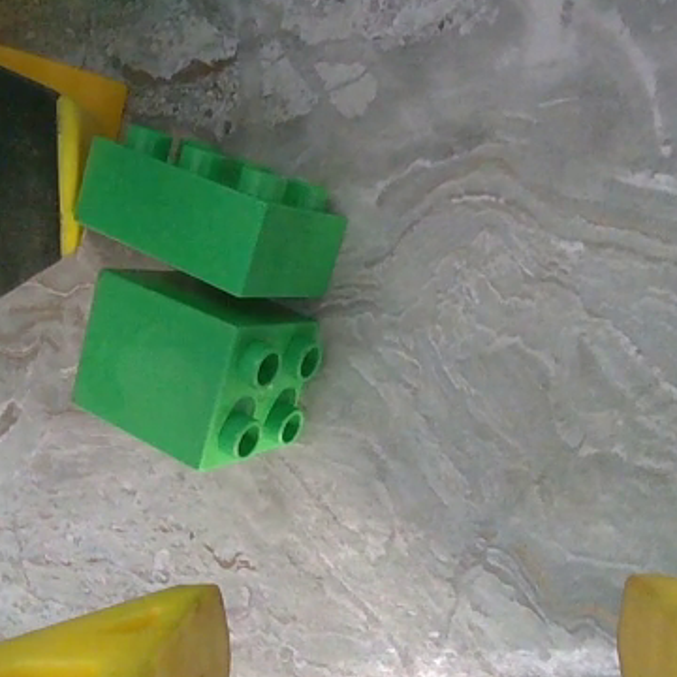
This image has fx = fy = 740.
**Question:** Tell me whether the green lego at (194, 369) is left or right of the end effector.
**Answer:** Left

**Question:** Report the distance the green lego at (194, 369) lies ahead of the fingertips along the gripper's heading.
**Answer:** 2.5 inches

